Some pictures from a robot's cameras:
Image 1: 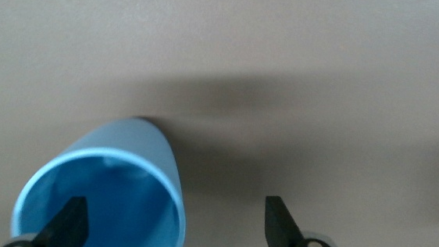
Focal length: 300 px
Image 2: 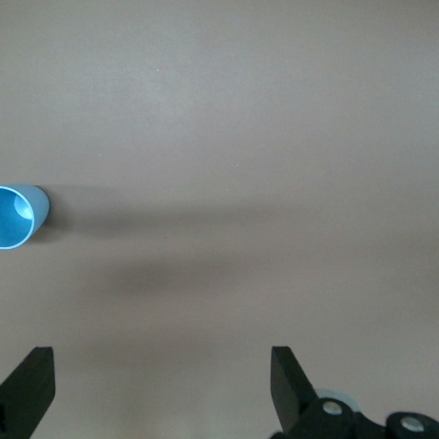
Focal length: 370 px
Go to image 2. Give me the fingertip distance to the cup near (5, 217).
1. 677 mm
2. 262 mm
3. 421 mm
3
